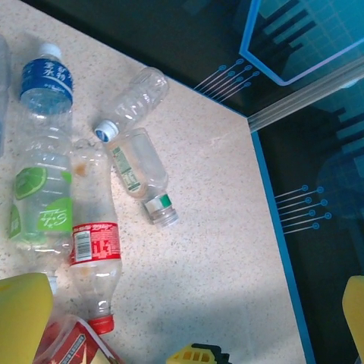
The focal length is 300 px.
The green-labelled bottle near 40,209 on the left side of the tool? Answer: Yes.
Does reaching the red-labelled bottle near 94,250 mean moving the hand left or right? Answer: left
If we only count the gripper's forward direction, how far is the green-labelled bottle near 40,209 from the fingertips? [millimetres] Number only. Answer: 196
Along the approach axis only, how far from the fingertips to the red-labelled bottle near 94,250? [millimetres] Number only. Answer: 200
